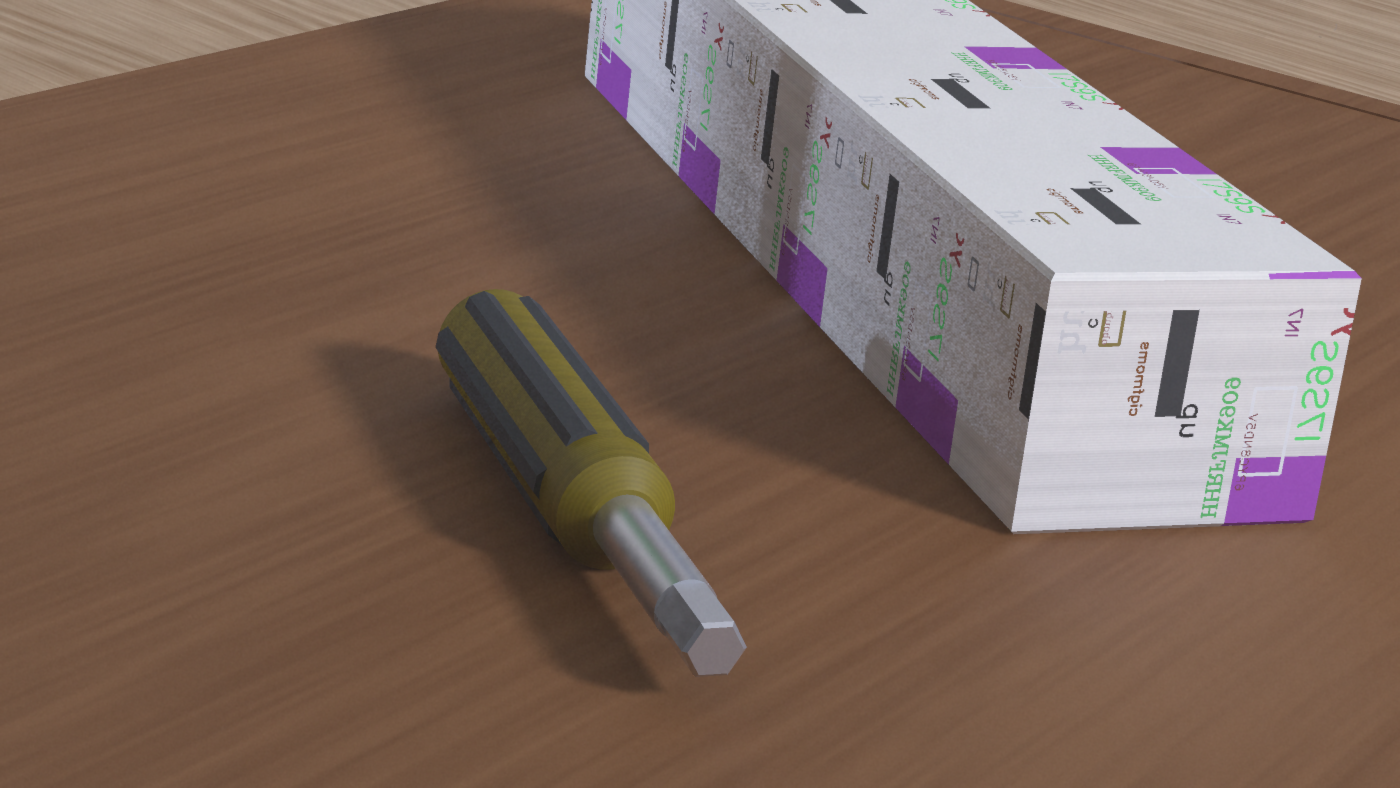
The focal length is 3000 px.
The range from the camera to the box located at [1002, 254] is 384 mm.
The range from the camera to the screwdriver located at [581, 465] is 355 mm.
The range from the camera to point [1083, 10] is 1577 mm.
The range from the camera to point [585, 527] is 353 mm.
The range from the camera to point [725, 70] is 483 mm.
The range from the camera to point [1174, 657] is 356 mm.
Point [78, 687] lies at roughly 320 mm from the camera.
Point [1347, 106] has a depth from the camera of 597 mm.
